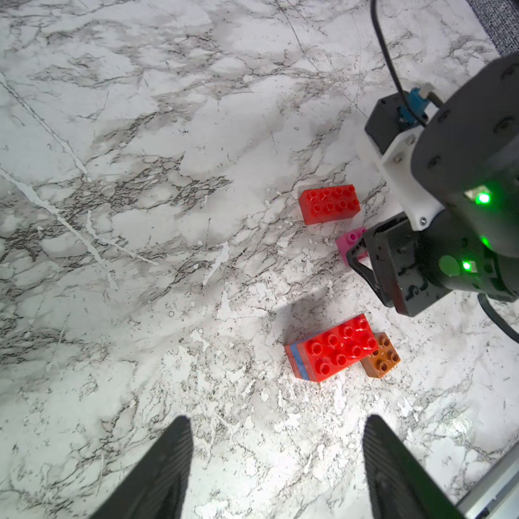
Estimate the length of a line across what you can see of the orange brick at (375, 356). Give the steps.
Real size ≈ 3.5 cm
Opposite edges: (362, 365), (392, 347)
Apparent size = √((392 − 362)² + (365 − 347)²) = 35 px
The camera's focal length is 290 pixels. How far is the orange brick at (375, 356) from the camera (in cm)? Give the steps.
Distance = focal length × real size / apparent size = 290 × 3.5 / 35 = 29.0 cm
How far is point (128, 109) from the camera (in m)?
0.297
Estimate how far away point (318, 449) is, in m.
0.267
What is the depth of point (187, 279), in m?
0.273
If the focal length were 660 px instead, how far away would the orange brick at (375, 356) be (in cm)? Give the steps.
Distance = focal length × real size / apparent size = 660 × 3.5 / 35 = 66.0 cm
